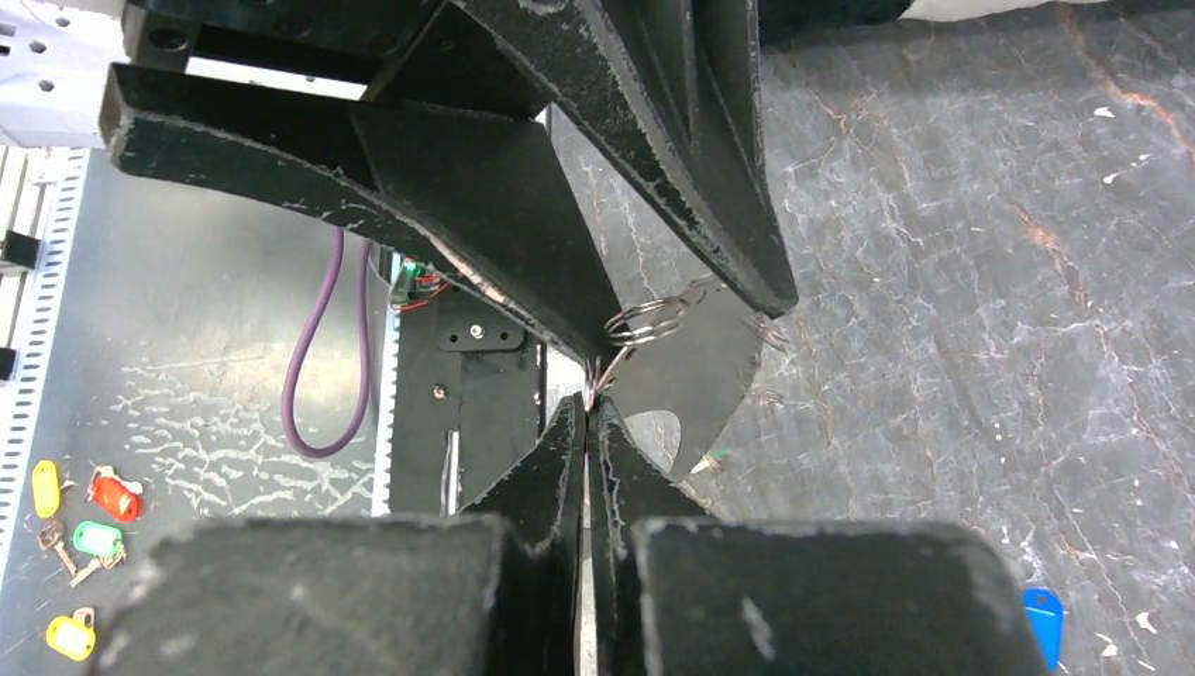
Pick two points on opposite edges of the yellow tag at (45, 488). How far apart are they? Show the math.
Real size ≈ 4.7 cm
Edges: (42, 461), (49, 515)
Apparent size = √((49 − 42)² + (515 − 461)²) = 54 px
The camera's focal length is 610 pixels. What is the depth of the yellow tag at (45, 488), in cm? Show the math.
Depth = focal length × real size ÷ apparent size = 610 × 4.7 ÷ 54 = 53.1 cm
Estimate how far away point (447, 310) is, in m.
0.459
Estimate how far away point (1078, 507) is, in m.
0.354
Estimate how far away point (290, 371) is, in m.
0.413
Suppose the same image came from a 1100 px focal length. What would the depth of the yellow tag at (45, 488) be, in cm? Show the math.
Depth = focal length × real size ÷ apparent size = 1100 × 4.7 ÷ 54 = 95.7 cm
